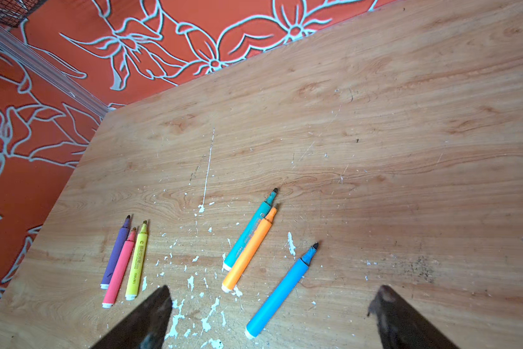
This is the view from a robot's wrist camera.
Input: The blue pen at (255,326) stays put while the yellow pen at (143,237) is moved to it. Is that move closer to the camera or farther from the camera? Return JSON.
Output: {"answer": "closer"}
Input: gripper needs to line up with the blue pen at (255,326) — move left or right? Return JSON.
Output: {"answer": "left"}
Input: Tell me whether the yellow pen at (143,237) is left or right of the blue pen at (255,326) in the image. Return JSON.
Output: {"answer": "left"}
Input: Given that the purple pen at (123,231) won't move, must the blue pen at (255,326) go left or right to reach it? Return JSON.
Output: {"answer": "left"}
